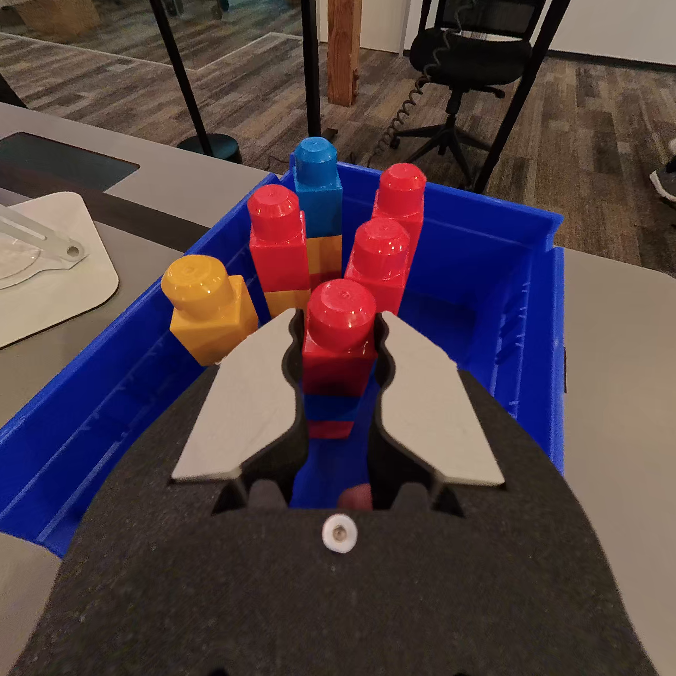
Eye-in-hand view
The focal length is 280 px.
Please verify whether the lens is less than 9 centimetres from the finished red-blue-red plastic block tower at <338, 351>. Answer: No
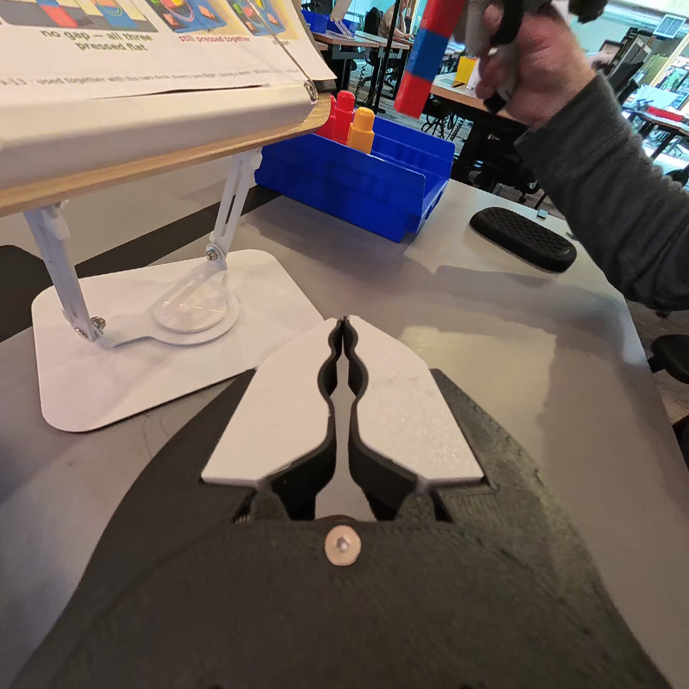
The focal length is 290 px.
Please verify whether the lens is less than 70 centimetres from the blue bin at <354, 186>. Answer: Yes
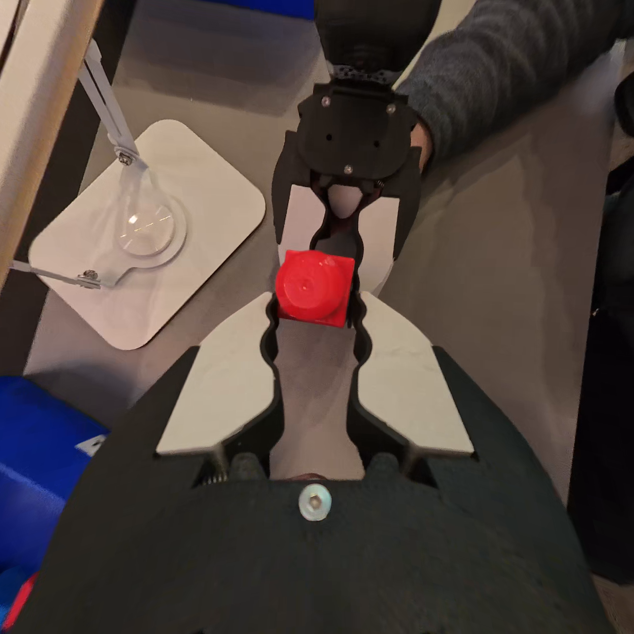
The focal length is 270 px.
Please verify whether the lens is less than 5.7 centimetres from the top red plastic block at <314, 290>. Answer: No
